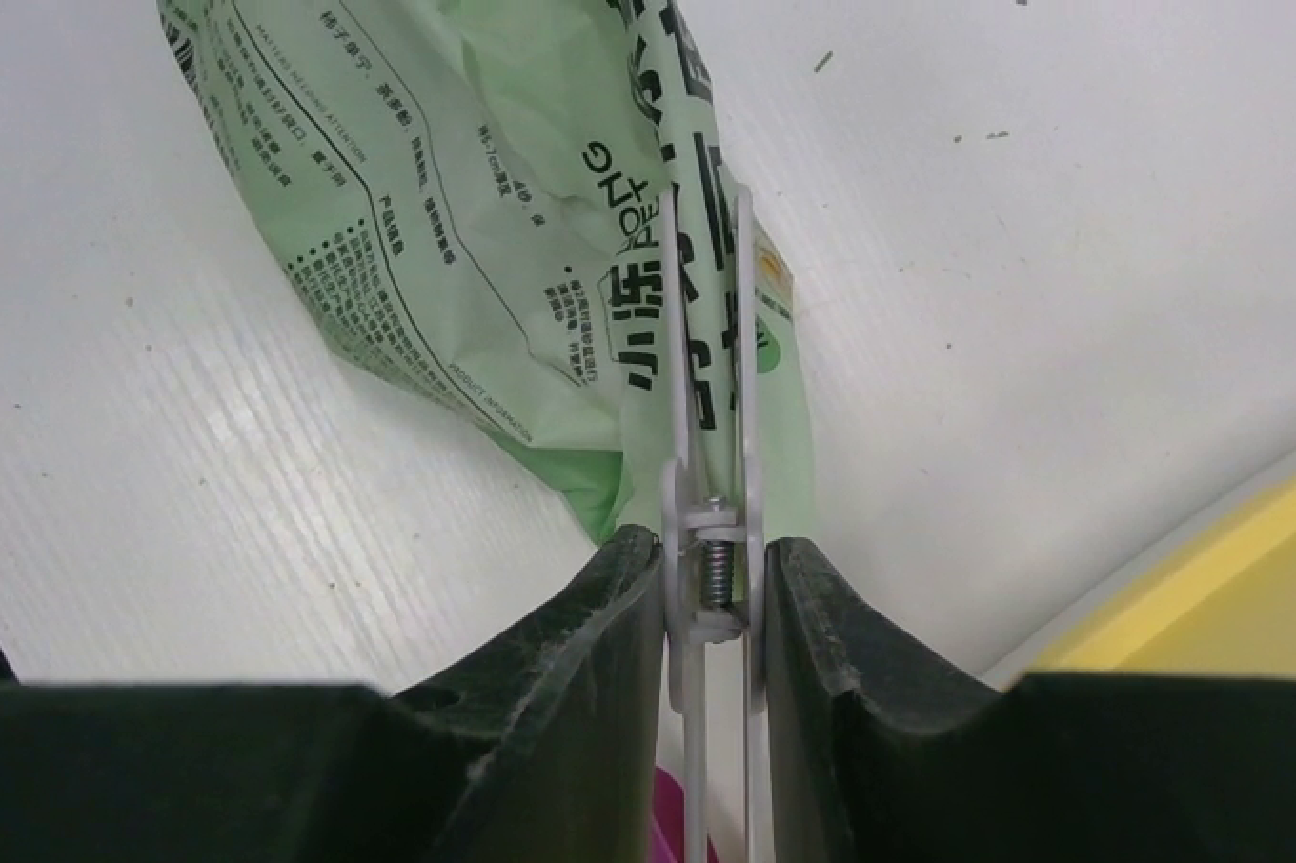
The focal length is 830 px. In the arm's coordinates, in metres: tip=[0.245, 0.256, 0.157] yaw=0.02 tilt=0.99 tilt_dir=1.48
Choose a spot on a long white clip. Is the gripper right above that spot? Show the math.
Long white clip: pixel (709, 524)
Going straight down, the gripper lands at: (715, 553)
Gap right in the image: about -0.002 m
Gap up in the image: about 0.005 m
Image right, in the arm's axes = (cos(yaw), sin(yaw)) = (cos(0.02), sin(0.02)) = (1.000, 0.020)
Image up, in the arm's axes = (-sin(yaw), cos(yaw)) = (-0.020, 1.000)
Move = gap right * image right + gap up * image up = -0.002 * (1.000, 0.020) + 0.005 * (-0.020, 1.000) = (-0.002, 0.005) m
Goal = tip + move = (0.245, 0.256) + (-0.002, 0.005) = (0.243, 0.261) m
Length of the move = sqrt((-0.002)^2 + 0.005^2) = 0.005 m
Lined up (within 0.02 m)? 0.005 < 0.02, so yes
